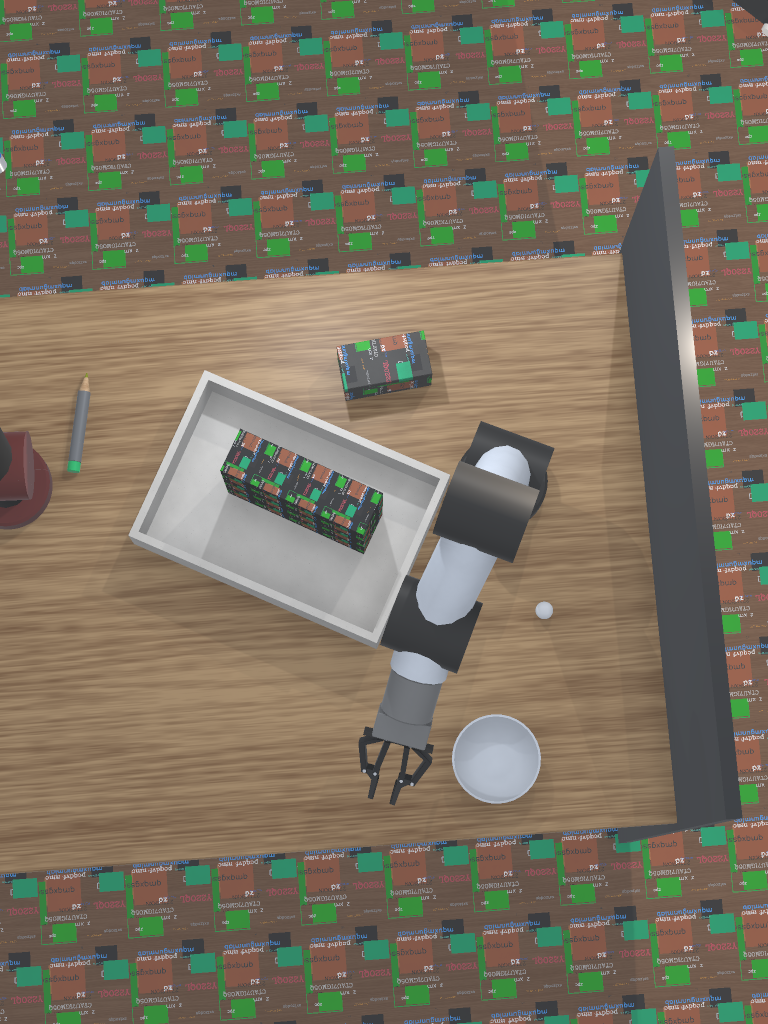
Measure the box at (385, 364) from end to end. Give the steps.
Physical size ≈ 12.8 cm
Opposite edges: (340, 373), (428, 357)
Size in pixels = √((428 − 340)² + (373 − 357)²) = 89 px
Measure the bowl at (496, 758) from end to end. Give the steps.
Physical size ≈ 12.2 cm
Opposite edges: (476, 719), (516, 798)
Size in pixels = √((516 − 476)² + (798 − 719)²) = 89 px
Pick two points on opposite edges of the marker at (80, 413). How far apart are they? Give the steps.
Physical size ≈ 14.8 cm
Opposite edges: (73, 472), (86, 373)
Size in pixels = √((86 − 73)² + (472 − 373)²) = 100 px
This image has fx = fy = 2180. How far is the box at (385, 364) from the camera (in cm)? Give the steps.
Distance = focal length × physical size / size in pixels = 2180 × 12.8 / 89 = 313.5 cm
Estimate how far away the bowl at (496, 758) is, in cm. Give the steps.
Distance = focal length × physical size / size in pixels = 2180 × 12.2 / 89 = 298.8 cm
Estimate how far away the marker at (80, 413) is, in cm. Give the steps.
Distance = focal length × physical size / size in pixels = 2180 × 14.8 / 100 = 322.6 cm
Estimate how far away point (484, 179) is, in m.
4.04
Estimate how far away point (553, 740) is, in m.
3.09
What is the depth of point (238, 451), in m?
2.99
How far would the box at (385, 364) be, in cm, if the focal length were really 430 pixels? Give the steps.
Distance = focal length × physical size / size in pixels = 430 × 12.8 / 89 = 61.8 cm
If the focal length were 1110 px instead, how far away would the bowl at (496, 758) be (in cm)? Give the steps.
Distance = focal length × physical size / size in pixels = 1110 × 12.2 / 89 = 152.2 cm
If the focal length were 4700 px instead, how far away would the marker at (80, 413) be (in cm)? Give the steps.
Distance = focal length × physical size / size in pixels = 4700 × 14.8 / 100 = 695.6 cm
